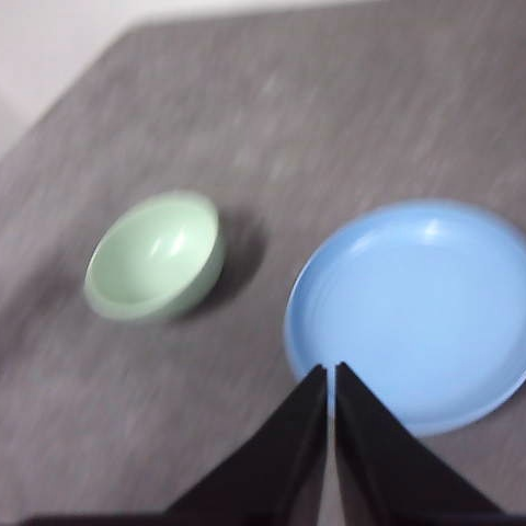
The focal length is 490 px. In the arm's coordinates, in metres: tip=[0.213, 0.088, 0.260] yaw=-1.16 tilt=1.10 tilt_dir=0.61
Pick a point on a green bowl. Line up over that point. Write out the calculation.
Green bowl: pixel (156, 263)
Going straight down, the gripper lands: below the picture
Error right in the picture ~ -0.274 m
Error up in the picture ~ 0.272 m
Picture right, in the arm's axes = (cos(yaw), sin(yaw)) = (cos(-1.16), sin(-1.16)) = (0.399, -0.917)
Picture up, in the arm's axes = (-sin(yaw), cos(yaw)) = (0.917, 0.399)
Move = error right * picture right + error up * picture up = -0.274 * (0.399, -0.917) + 0.272 * (0.917, 0.399) = (0.140, 0.360) m
Goal = tip + move = (0.213, 0.088) + (0.140, 0.360) = (0.353, 0.448) m
Length of the move = sqrt(0.140**2 + 0.360**2) = 0.386 m
Already lined up (within 0.02 m)? 0.386 >= 0.02, so no
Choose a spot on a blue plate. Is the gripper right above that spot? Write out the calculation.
Blue plate: pixel (425, 295)
Going straight down, the gripper lands: below the picture
Error right in the picture ~ -0.003 m
Error up in the picture ~ 0.181 m
Picture right, in the arm's axes = (cos(yaw), sin(yaw)) = (cos(-1.16), sin(-1.16)) = (0.399, -0.917)
Picture up, in the arm's axes = (-sin(yaw), cos(yaw)) = (0.917, 0.399)
Move = error right * picture right + error up * picture up = -0.003 * (0.399, -0.917) + 0.181 * (0.917, 0.399) = (0.165, 0.075) m
Goal = tip + move = (0.213, 0.088) + (0.165, 0.075) = (0.378, 0.163) m
Length of the move = sqrt(0.165**2 + 0.075**2) = 0.181 m
Lined up (within 0.02 m)? 0.181 >= 0.02, so no
